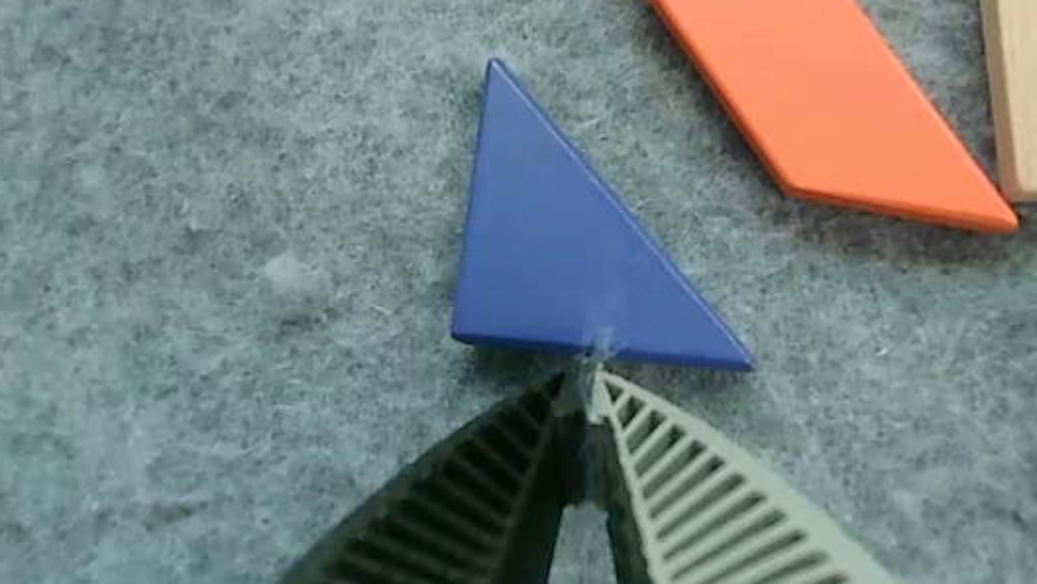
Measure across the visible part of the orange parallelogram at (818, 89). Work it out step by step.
Actual size ≈ 2.6 cm
Edge pixels: (748, 143), (884, 40)
Apparent size = √((884 - 748)² + (143 - 40)²) = 171 px
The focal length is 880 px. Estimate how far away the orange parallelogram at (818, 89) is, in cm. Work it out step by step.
Depth = focal length × actual size / apparent size = 880 × 2.6 / 171 = 13.4 cm
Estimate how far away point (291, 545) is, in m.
0.140
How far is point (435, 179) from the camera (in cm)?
14.8
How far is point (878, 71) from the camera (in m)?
0.134
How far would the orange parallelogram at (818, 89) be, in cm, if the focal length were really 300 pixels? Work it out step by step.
Depth = focal length × actual size / apparent size = 300 × 2.6 / 171 = 4.6 cm
